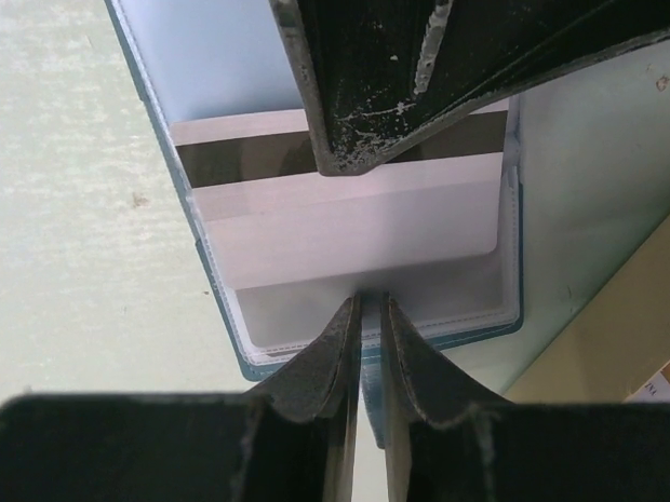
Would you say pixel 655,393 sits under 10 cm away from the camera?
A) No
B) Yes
A) No
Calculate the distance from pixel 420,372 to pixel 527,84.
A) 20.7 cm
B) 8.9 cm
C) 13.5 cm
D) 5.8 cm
D) 5.8 cm
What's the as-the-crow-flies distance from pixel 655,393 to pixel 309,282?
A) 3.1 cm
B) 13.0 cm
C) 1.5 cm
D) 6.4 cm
B) 13.0 cm
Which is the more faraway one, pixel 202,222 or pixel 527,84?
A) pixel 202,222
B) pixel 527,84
A) pixel 202,222
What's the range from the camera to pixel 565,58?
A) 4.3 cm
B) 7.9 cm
B) 7.9 cm
